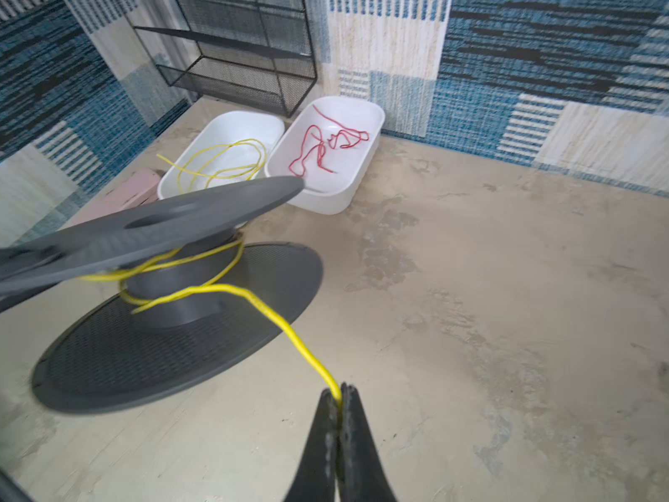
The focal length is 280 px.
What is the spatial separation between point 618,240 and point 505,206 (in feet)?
0.534

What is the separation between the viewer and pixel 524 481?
298mm

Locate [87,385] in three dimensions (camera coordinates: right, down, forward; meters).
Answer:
(-0.127, 0.065, 0.148)

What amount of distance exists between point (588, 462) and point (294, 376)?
0.339 meters

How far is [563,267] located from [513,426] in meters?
0.231

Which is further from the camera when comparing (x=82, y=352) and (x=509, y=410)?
(x=509, y=410)

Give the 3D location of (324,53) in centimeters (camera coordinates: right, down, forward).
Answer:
(-2.0, -37.3, 56.5)

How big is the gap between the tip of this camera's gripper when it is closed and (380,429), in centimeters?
28.6

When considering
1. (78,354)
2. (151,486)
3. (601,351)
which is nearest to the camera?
(78,354)

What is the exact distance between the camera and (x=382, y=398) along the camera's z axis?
350 millimetres

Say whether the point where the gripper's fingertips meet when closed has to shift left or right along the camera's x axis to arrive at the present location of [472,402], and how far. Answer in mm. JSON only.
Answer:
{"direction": "right", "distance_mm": 166}

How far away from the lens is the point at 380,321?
1.308 feet

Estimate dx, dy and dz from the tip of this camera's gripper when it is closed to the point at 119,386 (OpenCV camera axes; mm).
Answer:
(-108, 14, 49)

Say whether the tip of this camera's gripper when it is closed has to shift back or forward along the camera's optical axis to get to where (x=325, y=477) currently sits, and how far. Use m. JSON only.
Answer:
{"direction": "back", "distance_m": 0.033}

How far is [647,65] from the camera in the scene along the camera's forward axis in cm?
37.7

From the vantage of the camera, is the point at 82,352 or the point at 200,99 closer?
the point at 82,352

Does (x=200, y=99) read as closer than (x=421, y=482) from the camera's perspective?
No

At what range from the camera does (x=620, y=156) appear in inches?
18.38

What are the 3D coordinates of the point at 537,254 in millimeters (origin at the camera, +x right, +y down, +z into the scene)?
(312, 6, 427)

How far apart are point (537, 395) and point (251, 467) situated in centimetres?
34.5

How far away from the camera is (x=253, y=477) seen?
0.324 m

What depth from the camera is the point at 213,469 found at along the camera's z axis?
0.331 m

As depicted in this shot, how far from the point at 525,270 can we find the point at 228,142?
594mm

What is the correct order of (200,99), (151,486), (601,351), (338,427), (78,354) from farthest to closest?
(200,99), (601,351), (151,486), (78,354), (338,427)

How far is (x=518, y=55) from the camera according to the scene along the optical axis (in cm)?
43.2

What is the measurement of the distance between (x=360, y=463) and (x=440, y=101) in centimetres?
59.8

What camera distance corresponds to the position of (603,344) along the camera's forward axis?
356mm
